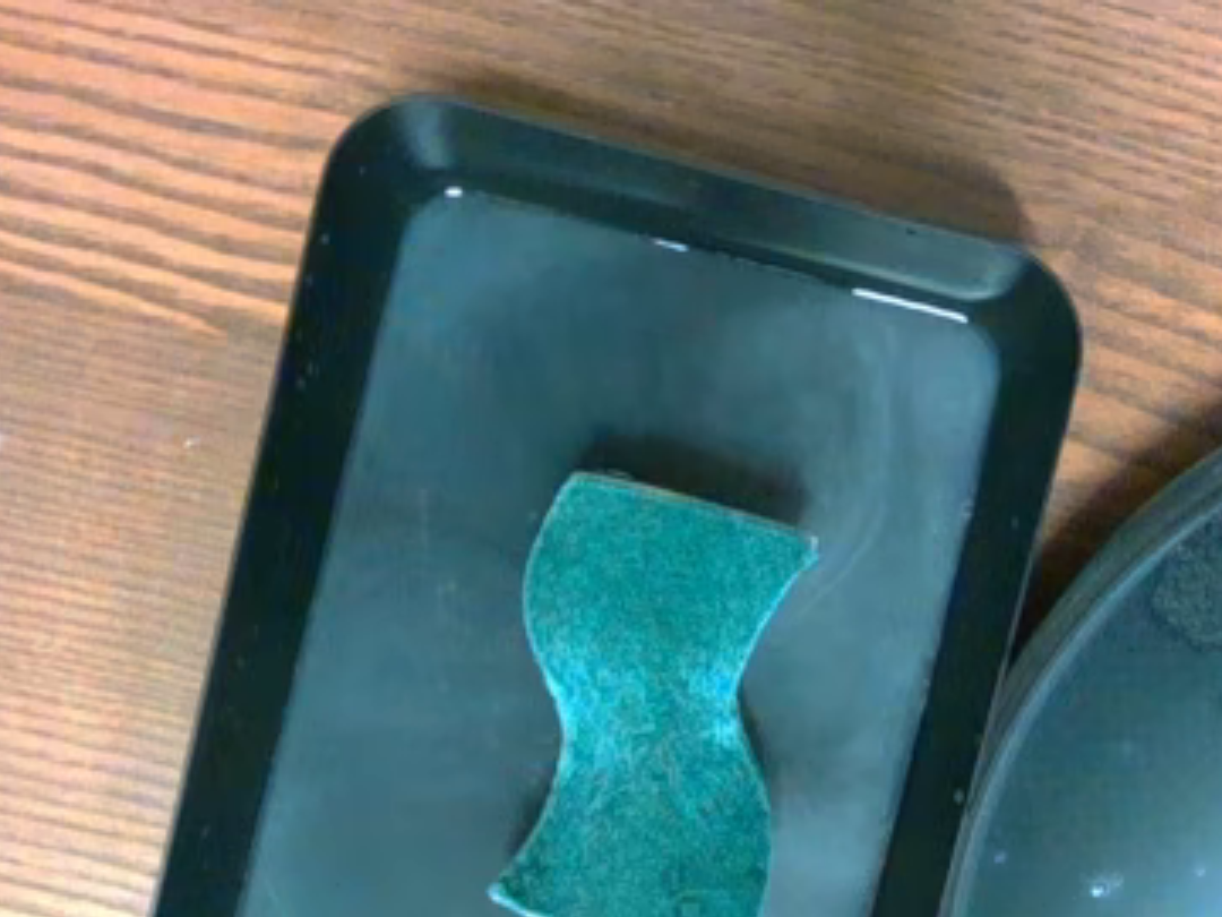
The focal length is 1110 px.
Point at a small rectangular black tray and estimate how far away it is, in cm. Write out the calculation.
Pixel: (585, 307)
Endpoints: (223, 614), (963, 803)
Span in pixels = sqrt((963 - 223)^2 + (803 - 614)^2) = 764 px
Actual span ≈ 19.3 cm
Depth = focal length * actual span / span in pixels = 1110 * 19.3 / 764 = 28.0 cm
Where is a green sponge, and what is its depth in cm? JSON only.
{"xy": [660, 572], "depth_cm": 27.3}
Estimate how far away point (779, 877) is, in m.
0.308
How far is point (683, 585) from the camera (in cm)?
27.4
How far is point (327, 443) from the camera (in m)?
0.291
